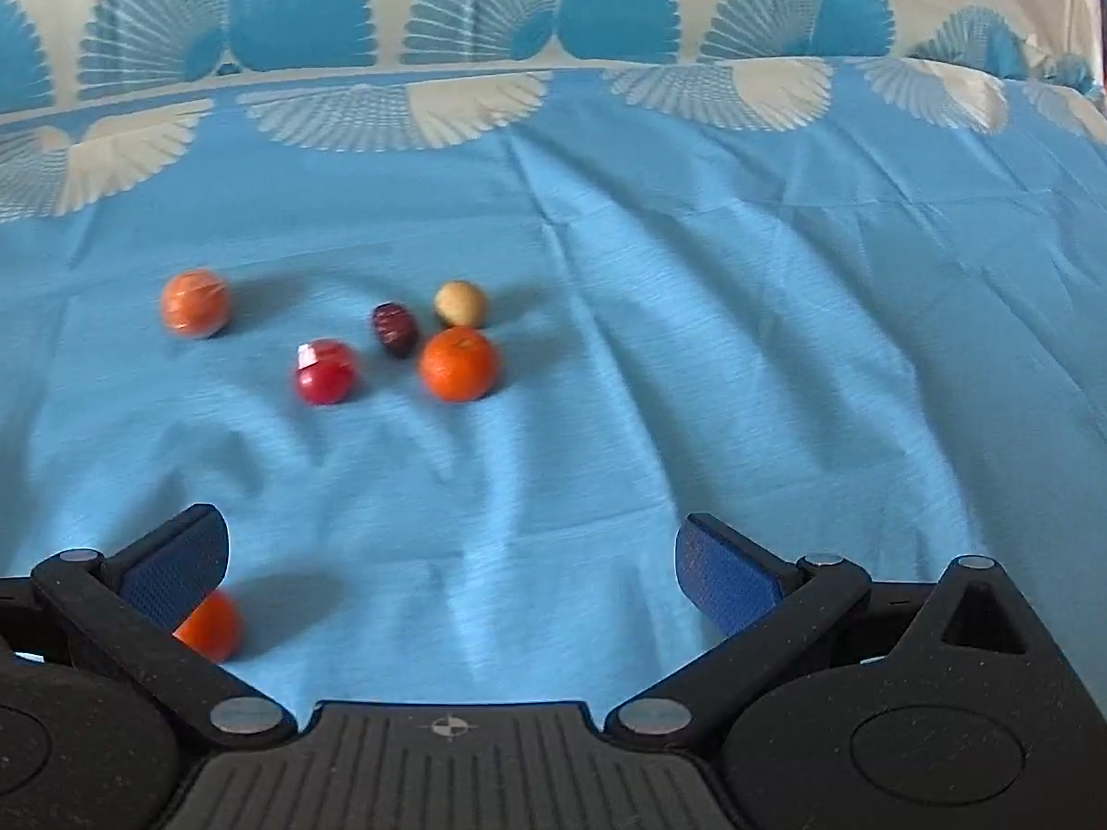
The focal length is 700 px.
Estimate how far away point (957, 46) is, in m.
0.618
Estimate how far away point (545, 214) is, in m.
0.430
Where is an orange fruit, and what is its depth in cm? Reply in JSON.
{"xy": [460, 360], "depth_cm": 31.7}
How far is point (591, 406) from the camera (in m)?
0.317
